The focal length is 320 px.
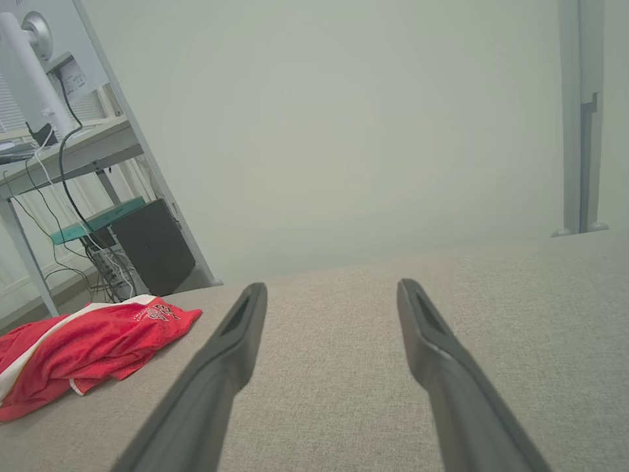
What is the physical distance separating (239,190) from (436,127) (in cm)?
49.3

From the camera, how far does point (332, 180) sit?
0.774 metres

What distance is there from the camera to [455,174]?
2.259 ft

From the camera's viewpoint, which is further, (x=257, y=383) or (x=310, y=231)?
(x=310, y=231)

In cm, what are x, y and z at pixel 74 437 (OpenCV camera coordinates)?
(-25.7, 21.5, 32.9)

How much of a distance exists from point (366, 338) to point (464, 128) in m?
0.519

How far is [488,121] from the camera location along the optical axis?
633 mm

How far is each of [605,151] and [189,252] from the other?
195.1 centimetres

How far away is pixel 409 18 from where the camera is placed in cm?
60.8

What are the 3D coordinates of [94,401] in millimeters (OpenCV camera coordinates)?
(-262, 197, 374)

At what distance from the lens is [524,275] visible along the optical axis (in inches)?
13.83

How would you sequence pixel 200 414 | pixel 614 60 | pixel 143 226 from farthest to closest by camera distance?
pixel 143 226
pixel 614 60
pixel 200 414

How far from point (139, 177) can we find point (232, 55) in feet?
8.774

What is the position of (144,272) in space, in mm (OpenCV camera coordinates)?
(-799, 174, 1537)

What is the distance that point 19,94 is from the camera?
1162mm

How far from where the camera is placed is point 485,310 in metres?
0.311

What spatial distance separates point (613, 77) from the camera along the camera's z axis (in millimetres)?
546

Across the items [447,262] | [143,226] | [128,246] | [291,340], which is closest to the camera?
[291,340]

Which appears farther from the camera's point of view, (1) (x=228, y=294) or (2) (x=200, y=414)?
(1) (x=228, y=294)

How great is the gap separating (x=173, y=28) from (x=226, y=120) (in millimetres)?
211

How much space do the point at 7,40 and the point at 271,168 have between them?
3.123 feet

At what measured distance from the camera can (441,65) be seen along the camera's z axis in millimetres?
622

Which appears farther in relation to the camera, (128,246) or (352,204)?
(128,246)
